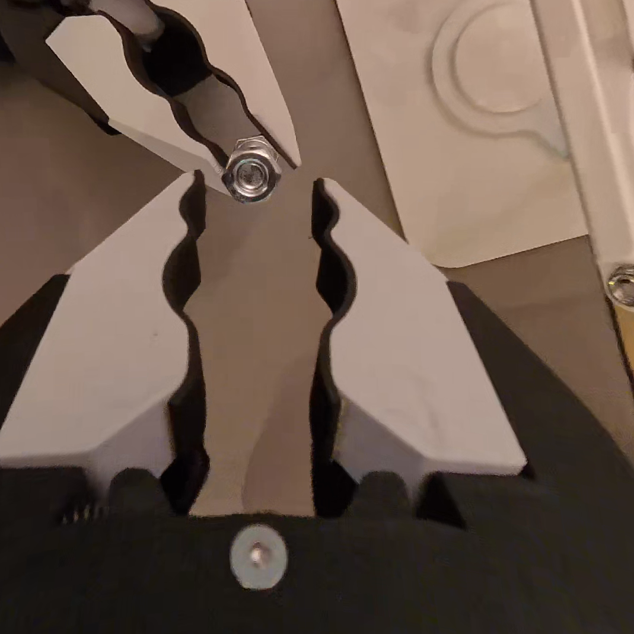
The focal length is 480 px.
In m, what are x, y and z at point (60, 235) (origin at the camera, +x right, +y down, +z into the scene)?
(-0.182, -0.059, 0.313)

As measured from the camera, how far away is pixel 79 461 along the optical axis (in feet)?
0.21

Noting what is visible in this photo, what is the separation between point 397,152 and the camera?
11.58 inches

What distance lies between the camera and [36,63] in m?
0.16

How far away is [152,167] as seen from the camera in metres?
0.30

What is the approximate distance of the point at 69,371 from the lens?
0.07m

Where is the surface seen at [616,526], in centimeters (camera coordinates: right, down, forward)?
(3.4, 2.3, 6.7)

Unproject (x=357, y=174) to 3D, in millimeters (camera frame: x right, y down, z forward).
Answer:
(25, -95, 301)

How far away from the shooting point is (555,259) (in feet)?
1.03

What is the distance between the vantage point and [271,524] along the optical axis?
0.06m

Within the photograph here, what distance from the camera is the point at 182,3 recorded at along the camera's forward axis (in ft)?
0.50

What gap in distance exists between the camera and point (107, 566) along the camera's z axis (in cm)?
5.2

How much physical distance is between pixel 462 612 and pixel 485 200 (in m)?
0.28
